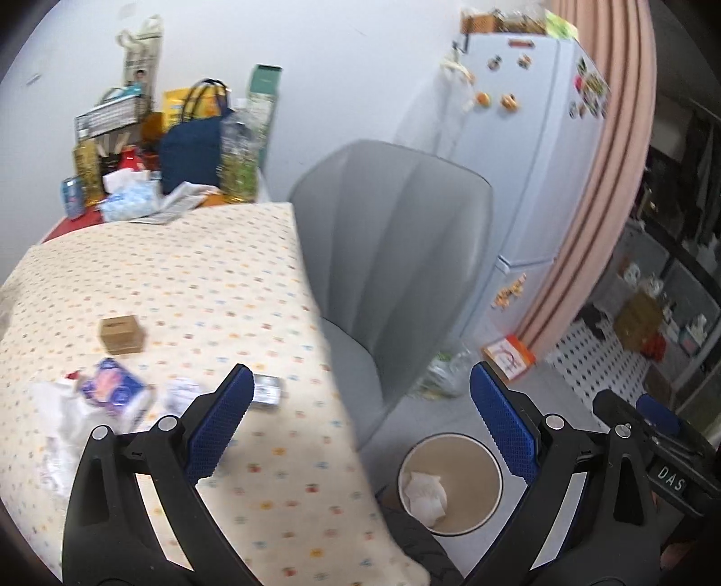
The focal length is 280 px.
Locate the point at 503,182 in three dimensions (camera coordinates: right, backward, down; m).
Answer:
(0.492, -0.812, -0.363)

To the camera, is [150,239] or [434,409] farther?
[434,409]

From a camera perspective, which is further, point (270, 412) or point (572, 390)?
point (572, 390)

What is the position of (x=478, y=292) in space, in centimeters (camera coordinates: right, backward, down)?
(46.0, -101.3, 1.6)

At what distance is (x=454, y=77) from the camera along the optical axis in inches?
32.56

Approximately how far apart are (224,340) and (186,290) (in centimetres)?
10.5

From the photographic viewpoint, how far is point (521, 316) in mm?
1223

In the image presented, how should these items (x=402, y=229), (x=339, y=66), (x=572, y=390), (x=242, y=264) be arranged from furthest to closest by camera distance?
1. (x=572, y=390)
2. (x=339, y=66)
3. (x=402, y=229)
4. (x=242, y=264)

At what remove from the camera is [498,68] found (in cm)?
66.2

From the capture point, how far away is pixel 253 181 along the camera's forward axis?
54.4 centimetres

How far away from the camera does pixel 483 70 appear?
0.720m

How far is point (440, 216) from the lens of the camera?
0.491 m

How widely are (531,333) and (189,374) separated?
4.770ft

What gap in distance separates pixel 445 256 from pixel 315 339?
28.2cm

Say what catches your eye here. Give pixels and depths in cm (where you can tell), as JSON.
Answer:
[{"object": "round beige waste bin", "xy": [478, 464], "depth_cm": 50.9}, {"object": "small grey packet", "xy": [267, 391], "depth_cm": 19.4}, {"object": "white fridge", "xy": [523, 149], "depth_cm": 70.5}, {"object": "grey chair", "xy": [392, 253], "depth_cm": 57.7}, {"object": "small brown box", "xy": [120, 335]}, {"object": "purple-blue wrapper", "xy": [113, 383]}]

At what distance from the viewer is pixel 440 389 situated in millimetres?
997

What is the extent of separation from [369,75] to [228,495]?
115.9 cm

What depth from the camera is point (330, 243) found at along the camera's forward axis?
2.138ft
